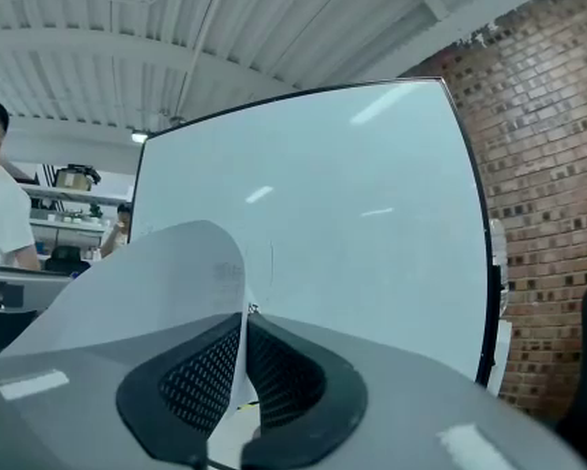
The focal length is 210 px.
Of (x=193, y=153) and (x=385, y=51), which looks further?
(x=385, y=51)

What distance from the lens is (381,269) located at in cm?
49.4

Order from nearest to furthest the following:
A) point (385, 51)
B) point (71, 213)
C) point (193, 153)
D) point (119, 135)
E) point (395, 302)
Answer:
1. point (395, 302)
2. point (193, 153)
3. point (385, 51)
4. point (71, 213)
5. point (119, 135)

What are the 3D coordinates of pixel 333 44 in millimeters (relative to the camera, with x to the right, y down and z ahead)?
(443, -1623, 1399)

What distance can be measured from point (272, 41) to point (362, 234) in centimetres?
183.9

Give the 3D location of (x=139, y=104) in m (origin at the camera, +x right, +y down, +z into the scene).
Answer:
(-1.761, -1.557, 1.708)

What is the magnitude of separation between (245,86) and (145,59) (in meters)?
0.977

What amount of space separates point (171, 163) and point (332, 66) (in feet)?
6.214

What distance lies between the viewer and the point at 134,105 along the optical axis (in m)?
1.703

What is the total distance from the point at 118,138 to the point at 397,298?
361.6cm

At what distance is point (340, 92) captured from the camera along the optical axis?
21.80 inches

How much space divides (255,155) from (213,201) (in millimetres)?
195

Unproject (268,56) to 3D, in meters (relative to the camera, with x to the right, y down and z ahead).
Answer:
(-0.151, -1.616, 1.483)

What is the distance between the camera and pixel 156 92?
1.603 meters

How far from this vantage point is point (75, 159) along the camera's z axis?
201.9 cm

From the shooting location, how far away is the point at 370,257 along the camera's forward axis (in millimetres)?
501

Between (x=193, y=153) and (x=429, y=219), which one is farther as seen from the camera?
(x=193, y=153)

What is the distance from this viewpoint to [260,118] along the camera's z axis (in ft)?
1.949

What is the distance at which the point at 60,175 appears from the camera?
153.7 centimetres

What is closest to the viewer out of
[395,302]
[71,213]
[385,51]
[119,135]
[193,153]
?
[395,302]

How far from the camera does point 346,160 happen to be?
535 millimetres

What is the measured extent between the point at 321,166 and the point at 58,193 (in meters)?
3.224

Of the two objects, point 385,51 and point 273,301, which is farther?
point 385,51
